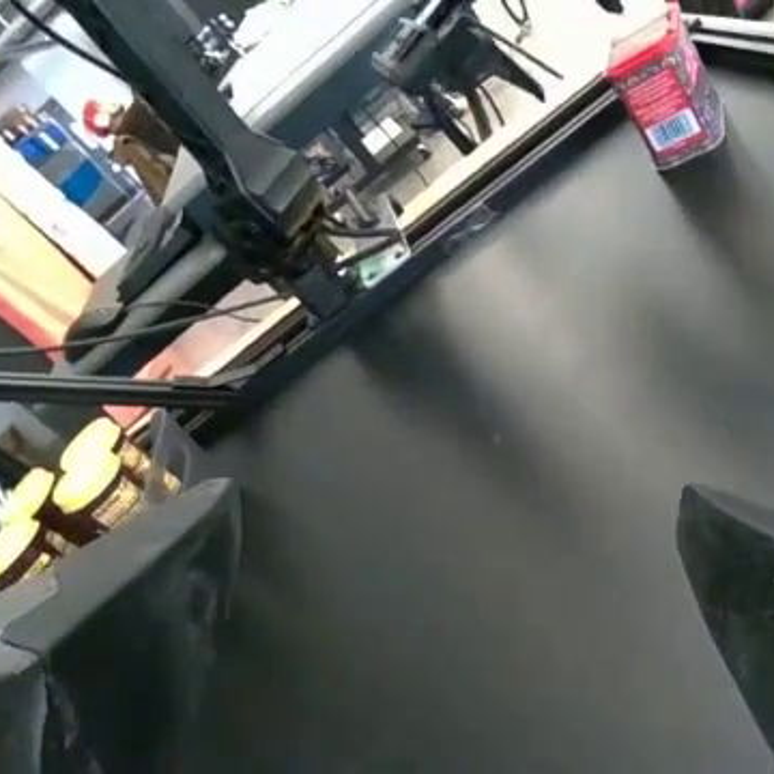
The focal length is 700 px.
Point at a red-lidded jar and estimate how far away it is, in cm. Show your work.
Pixel: (661, 87)
Edge pixels: (625, 107), (703, 72)
Span in pixels = sqrt((703 - 625)**2 + (107 - 72)**2) = 85 px
Physical span ~ 5.7 cm
Depth = focal length * physical span / span in pixels = 700 * 5.7 / 85 = 46.9 cm
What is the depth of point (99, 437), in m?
0.517
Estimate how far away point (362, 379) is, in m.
0.576
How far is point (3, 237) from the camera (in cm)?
327.6
